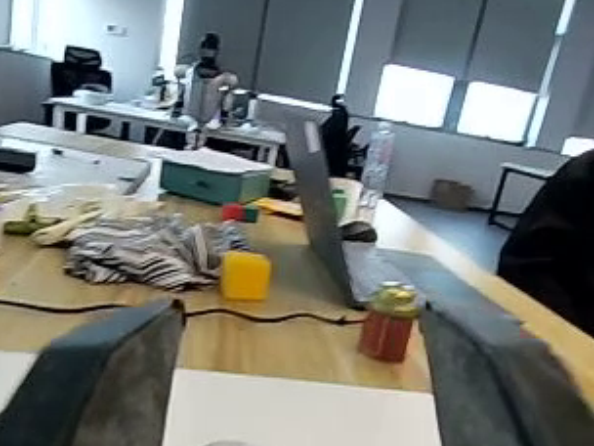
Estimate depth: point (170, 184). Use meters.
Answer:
about 1.139 meters
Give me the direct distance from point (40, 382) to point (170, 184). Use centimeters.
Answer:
about 109.7 centimeters
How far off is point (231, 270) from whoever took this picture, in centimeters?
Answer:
about 64.5 centimeters
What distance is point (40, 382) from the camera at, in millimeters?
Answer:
about 67 millimeters
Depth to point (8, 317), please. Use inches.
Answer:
about 19.9 inches
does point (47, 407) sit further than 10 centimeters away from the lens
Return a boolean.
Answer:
false
